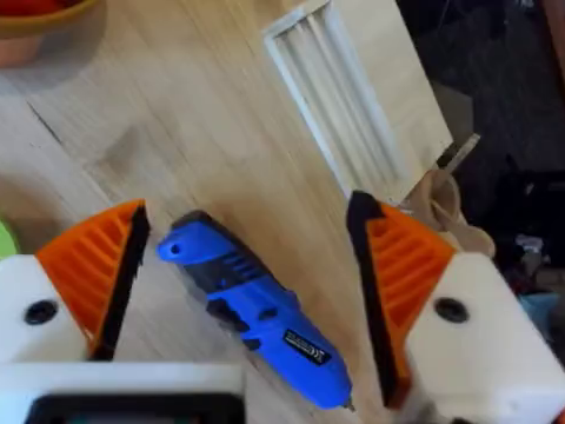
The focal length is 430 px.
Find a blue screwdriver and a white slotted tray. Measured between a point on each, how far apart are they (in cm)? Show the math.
Blue screwdriver: at (254, 311), depth: about 29.8 cm
White slotted tray: at (337, 94), depth: about 37.6 cm
Offset across the image: about 18.6 cm
Depth offset = 37.6 - 29.8 = 7.8 cm
Distance = sqrt(offset across the image^2 + depth offset^2) = sqrt(18.6^2 + 7.8^2) = 20.2 cm
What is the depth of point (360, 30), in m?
0.369
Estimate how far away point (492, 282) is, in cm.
12.1
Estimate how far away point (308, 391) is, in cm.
32.4
